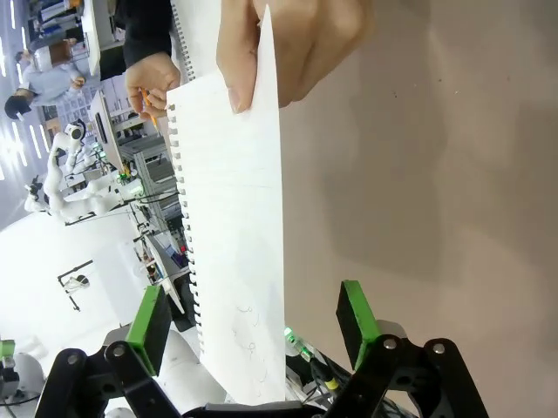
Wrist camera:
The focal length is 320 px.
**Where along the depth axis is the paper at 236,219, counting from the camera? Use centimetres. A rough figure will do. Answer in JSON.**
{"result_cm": 17}

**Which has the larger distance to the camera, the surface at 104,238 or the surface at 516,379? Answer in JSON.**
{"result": "surface at 104,238"}

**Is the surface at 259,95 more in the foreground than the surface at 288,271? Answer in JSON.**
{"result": true}

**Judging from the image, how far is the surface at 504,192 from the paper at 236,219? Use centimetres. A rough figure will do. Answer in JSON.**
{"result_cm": 16}

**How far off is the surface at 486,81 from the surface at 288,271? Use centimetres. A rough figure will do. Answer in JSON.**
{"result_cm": 35}

